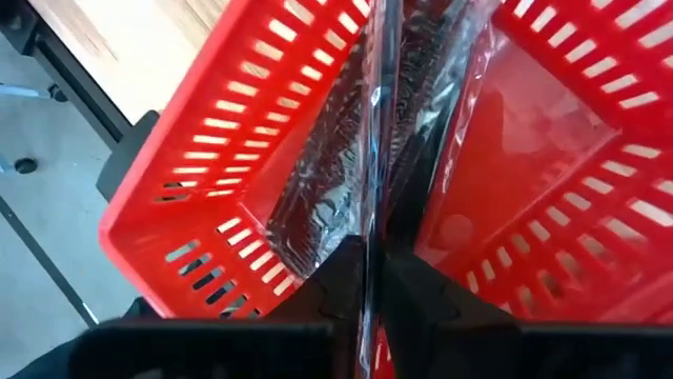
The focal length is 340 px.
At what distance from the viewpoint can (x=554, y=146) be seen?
0.378ft

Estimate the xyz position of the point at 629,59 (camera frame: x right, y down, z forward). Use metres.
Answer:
(0.075, -0.034, 0.087)

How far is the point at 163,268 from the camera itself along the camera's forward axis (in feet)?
0.368

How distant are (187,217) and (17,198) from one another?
6.230 ft

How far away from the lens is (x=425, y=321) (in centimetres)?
6.4

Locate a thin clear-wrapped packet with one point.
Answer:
(370,137)

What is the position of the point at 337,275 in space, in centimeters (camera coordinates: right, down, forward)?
(0.0, 1.9, 7.5)

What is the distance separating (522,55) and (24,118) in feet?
6.053

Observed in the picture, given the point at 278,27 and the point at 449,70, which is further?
the point at 449,70

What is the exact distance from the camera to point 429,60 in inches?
4.43

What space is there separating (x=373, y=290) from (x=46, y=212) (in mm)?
1827

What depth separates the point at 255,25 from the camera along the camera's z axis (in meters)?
0.086

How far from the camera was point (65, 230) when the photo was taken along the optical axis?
4.651 ft

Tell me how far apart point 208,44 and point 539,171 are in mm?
112

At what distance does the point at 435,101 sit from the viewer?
11.7 cm

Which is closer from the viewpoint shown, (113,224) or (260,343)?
(260,343)

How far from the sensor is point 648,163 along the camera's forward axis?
0.317 feet

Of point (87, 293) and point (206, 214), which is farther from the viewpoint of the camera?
point (87, 293)
